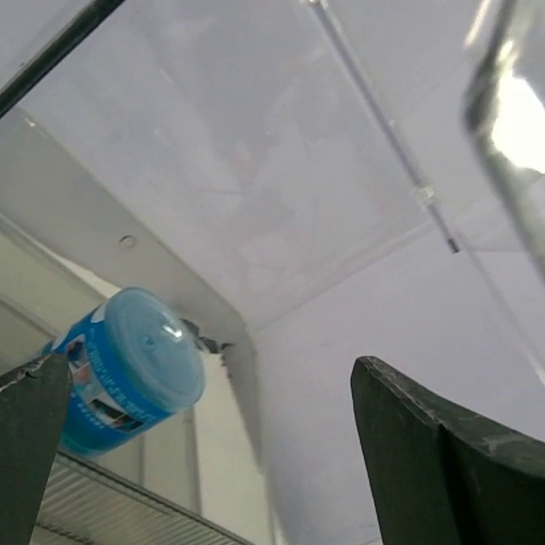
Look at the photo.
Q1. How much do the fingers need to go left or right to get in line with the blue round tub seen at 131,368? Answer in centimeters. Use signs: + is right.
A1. -3.6

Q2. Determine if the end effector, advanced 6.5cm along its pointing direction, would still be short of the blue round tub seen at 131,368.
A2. no

